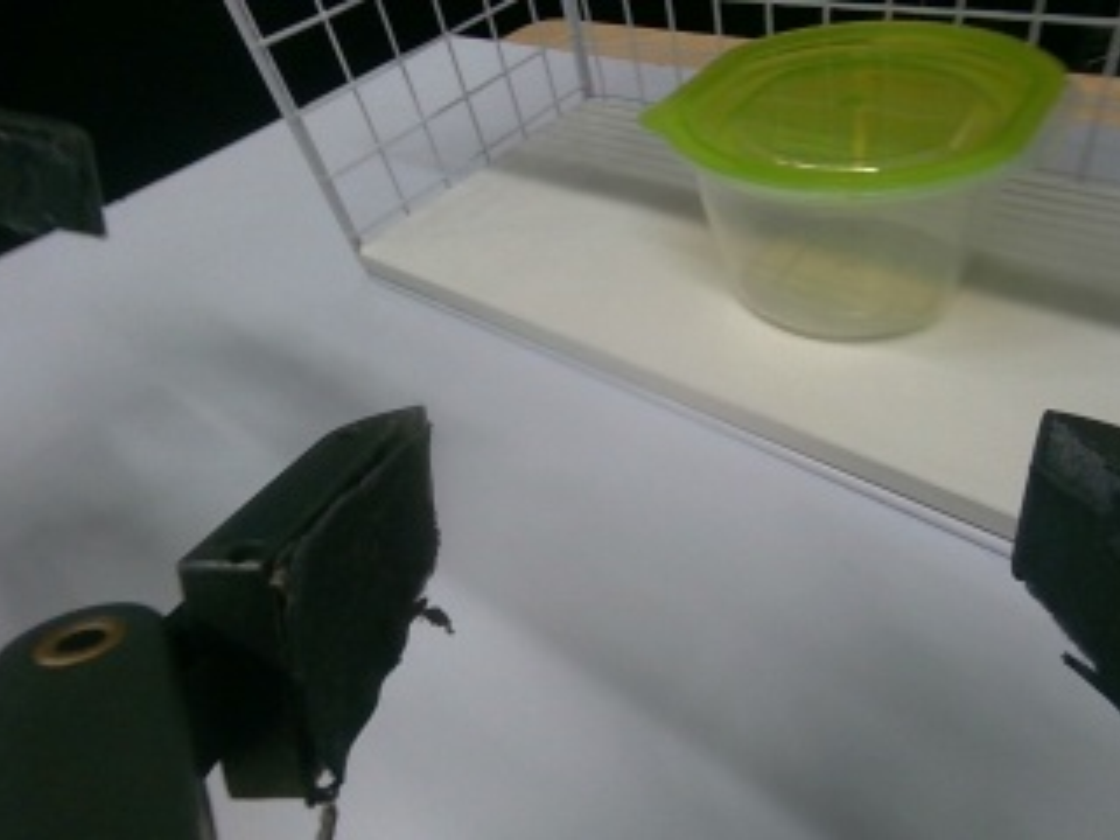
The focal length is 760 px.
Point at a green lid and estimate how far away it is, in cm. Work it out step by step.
Location: (855, 159)
Edge pixels: (652, 106), (1051, 106)
Span in the image = 1051 - 652 = 399 px
Actual span ~ 10.6 cm
Distance from the camera = focal length * actual span / span in the image = 760 * 10.6 / 399 = 20.2 cm
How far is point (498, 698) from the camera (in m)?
0.183
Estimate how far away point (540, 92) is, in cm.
42.6
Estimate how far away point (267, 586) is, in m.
0.062
